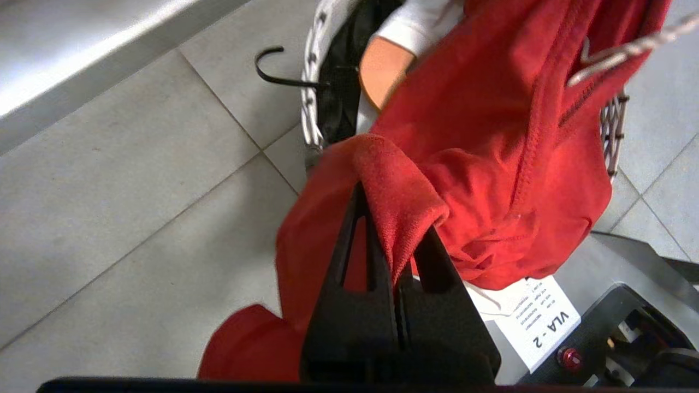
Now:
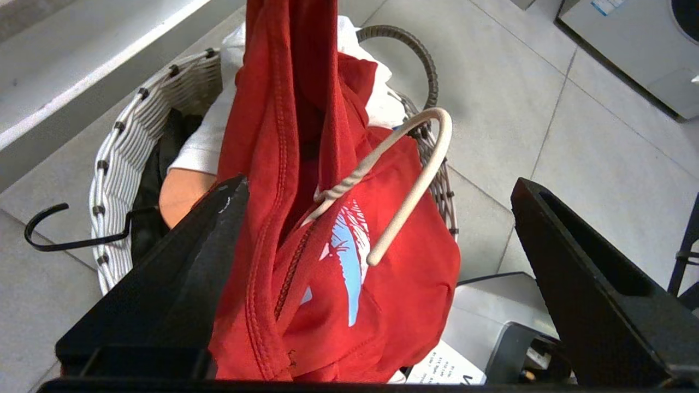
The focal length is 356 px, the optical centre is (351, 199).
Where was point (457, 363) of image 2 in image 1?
[558, 299]
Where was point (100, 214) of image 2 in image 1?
[313, 61]
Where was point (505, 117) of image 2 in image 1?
[669, 87]
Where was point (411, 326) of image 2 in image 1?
[548, 244]
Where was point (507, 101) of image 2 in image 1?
[679, 69]
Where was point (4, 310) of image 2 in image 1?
[176, 141]
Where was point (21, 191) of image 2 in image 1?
[199, 43]
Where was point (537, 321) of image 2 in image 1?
[649, 293]
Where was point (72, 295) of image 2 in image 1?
[223, 144]
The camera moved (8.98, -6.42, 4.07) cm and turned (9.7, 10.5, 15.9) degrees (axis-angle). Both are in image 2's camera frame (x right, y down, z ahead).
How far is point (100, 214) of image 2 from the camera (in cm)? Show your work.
Match in image 1: (313, 61)
Lens distortion: small
Corrected for the turn = (313, 61) rotated by (-9.7, -10.5, -15.9) degrees = (220, 146)
Disparity in x = 220 − 100 = 120 px
Pixels from centre = 220 − 351 = -131 px
Depth = (focal length × move right − pixels from centre × move ahead) ÷ disparity = (356 × 8.98 − (-131) × 4.07) ÷ 120 = (3196.88 − (-533.17)) ÷ 120 = 3730.05 ÷ 120 = 31.1 cm
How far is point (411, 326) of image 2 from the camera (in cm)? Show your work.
Match in image 1: (548, 244)
Lens distortion: small
Corrected for the turn = (548, 244) rotated by (-9.7, -10.5, -15.9) degrees = (486, 256)
Disparity in x = 486 − 411 = 75 px
Pixels from centre = 486 − 351 = 135 px
Depth = (focal length × move right − pixels from centre × move ahead) ÷ disparity = (356 × 8.98 − 135 × 4.07) ÷ 75 = (3196.88 − 549.45) ÷ 75 = 2647.43 ÷ 75 = 35.3 cm
